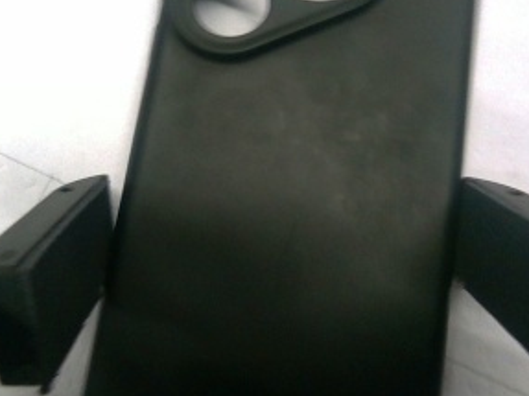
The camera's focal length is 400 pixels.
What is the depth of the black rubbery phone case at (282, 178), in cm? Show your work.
Real span ≈ 7.1 cm
Endpoints: (131, 165), (454, 193)
Apparent span = √((454 − 131)² + (193 − 165)²) = 324 px
Distance from the camera = focal length × real span ÷ apparent span = 400 × 7.1 ÷ 324 = 8.8 cm
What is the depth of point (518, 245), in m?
0.068
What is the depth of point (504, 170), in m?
0.098
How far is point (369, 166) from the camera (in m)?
0.086
